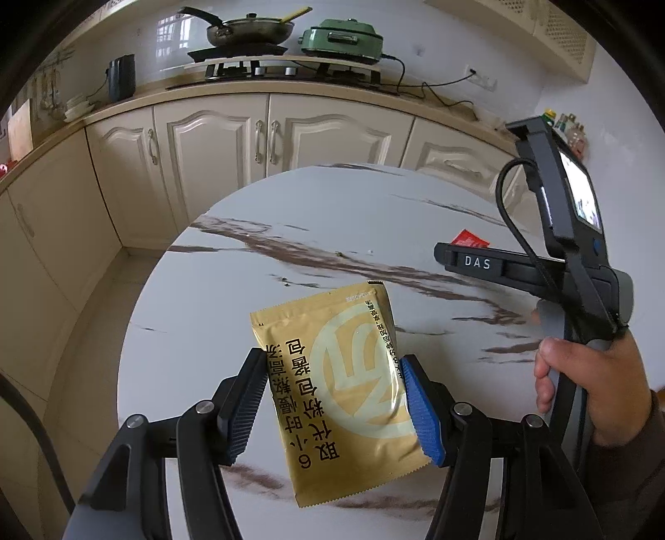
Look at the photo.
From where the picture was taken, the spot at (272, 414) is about 135 mm away.
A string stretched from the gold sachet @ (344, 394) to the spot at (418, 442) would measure 43 mm.
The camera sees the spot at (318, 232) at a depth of 245 mm.
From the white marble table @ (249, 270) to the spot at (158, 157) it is 840 mm.
